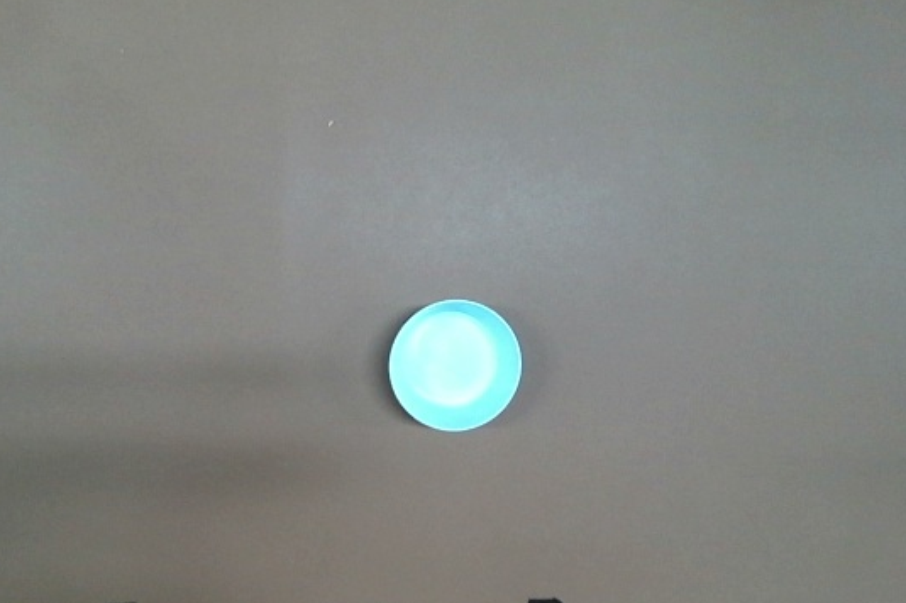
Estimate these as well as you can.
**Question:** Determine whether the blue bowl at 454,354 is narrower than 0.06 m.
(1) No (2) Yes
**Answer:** (1) No

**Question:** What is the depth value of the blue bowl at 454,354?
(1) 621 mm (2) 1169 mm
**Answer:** (1) 621 mm

